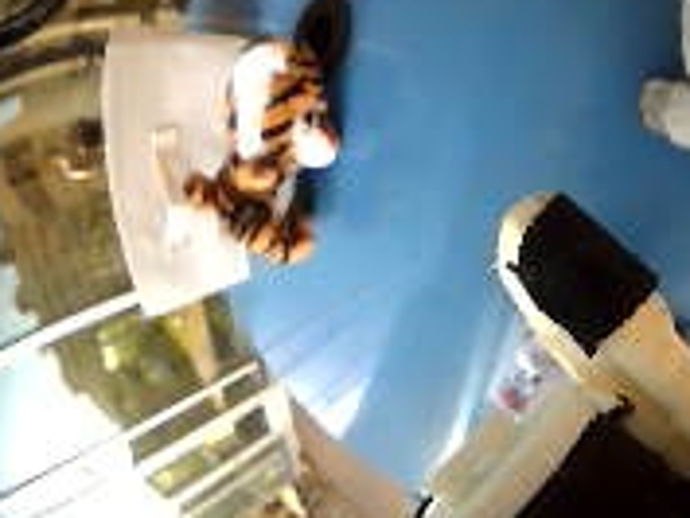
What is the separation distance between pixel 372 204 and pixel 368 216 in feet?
0.036

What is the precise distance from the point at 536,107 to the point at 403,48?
94 millimetres

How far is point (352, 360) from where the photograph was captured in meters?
0.319

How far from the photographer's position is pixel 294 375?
0.479 meters

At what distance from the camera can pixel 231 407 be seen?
2690 mm

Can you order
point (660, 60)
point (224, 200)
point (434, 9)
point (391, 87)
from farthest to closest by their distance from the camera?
point (224, 200) → point (391, 87) → point (434, 9) → point (660, 60)

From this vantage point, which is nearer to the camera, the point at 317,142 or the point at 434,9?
the point at 434,9

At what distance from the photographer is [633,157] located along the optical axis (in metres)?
0.084

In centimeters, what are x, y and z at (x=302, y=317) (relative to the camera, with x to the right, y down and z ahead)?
(-5.4, 7.1, 37.4)

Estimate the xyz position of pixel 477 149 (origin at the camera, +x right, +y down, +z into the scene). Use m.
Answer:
(0.070, -0.061, 0.144)

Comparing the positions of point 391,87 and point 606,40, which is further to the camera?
point 391,87

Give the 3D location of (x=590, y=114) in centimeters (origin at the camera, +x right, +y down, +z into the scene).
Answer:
(10.7, -6.8, 9.3)

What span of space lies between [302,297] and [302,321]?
0.039 m

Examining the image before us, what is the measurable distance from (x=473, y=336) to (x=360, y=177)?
0.142 meters

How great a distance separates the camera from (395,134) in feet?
0.601

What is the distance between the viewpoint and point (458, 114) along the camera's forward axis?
146 mm

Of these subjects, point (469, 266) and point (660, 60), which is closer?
point (660, 60)

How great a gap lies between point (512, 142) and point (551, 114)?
0.082ft

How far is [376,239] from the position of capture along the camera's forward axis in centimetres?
22.8

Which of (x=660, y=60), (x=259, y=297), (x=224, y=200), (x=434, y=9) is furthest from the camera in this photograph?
(x=259, y=297)

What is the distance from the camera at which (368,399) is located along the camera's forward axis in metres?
0.327

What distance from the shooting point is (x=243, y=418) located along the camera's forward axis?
2.894 metres

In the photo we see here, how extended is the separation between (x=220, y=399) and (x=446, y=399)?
2.968 m
